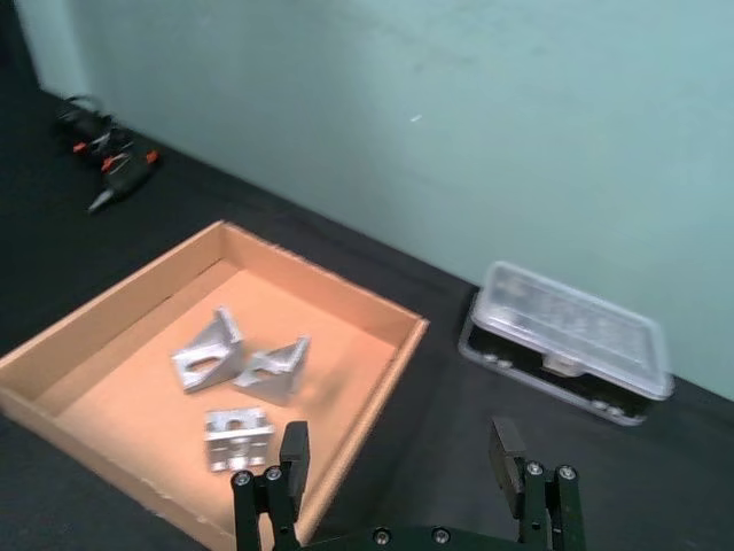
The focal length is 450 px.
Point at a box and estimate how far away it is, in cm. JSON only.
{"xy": [93, 383], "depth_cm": 29.8}
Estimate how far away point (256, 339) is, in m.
0.355
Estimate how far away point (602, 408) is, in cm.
36.0
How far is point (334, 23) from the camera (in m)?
0.663
